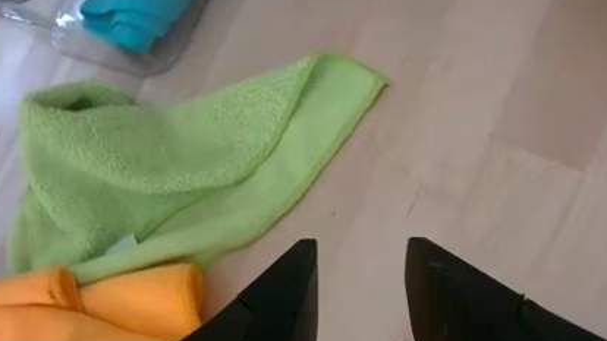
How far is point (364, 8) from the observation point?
0.295 meters

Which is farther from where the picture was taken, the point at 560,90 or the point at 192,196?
the point at 192,196

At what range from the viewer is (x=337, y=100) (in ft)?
0.911

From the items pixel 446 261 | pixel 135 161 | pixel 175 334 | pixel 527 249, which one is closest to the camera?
pixel 446 261

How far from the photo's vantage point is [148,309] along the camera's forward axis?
0.256 m

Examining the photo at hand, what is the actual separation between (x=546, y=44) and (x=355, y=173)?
120 millimetres

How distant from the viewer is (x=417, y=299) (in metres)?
0.092

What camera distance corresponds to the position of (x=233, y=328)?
2.53 inches

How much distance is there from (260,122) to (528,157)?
0.152 metres

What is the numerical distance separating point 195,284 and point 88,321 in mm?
61

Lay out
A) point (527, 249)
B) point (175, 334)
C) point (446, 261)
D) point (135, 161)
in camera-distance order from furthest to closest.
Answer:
1. point (135, 161)
2. point (175, 334)
3. point (527, 249)
4. point (446, 261)

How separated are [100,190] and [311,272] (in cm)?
22.6

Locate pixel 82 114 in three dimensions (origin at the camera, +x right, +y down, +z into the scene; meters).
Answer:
(-0.125, -0.032, 0.272)

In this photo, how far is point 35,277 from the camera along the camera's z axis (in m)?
0.265

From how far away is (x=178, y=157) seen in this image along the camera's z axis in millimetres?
291

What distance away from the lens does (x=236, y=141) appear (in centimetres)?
29.4

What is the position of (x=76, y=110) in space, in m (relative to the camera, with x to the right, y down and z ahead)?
(-0.139, -0.037, 0.292)

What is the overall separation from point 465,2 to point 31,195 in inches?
11.40

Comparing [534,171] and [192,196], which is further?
[192,196]

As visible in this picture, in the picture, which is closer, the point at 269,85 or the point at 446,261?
the point at 446,261

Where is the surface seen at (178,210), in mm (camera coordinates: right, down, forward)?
(-77, 24, 291)

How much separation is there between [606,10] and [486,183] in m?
0.108

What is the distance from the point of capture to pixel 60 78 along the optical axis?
1.255 feet
